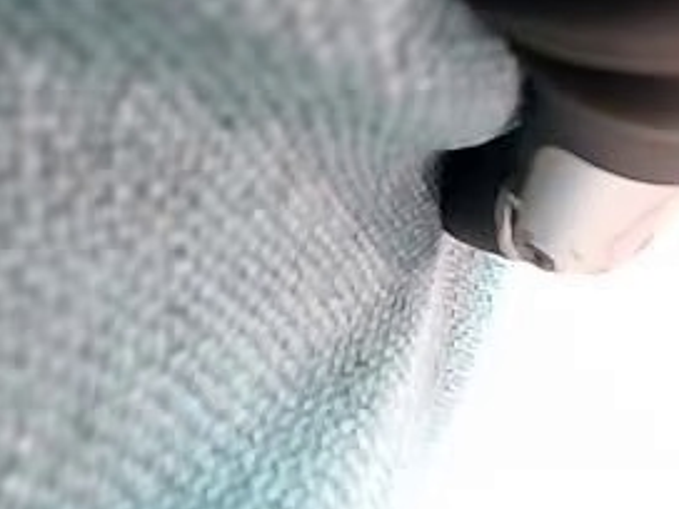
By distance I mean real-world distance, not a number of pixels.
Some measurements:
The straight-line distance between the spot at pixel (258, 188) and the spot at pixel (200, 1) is 2 centimeters.
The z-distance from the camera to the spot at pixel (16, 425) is 7 centimeters.
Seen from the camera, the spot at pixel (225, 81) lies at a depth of 7 centimeters.
